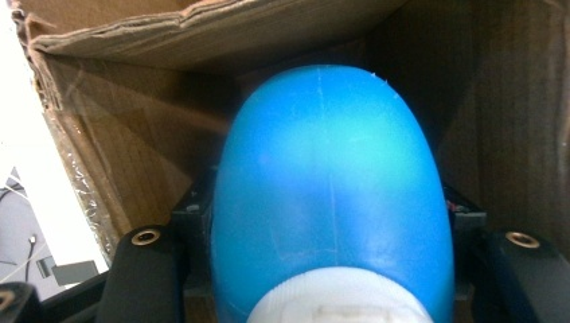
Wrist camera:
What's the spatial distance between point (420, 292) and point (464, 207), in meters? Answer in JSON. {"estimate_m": 0.028}
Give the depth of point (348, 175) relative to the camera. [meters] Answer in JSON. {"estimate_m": 0.067}
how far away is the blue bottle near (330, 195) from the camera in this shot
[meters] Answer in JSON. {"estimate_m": 0.066}
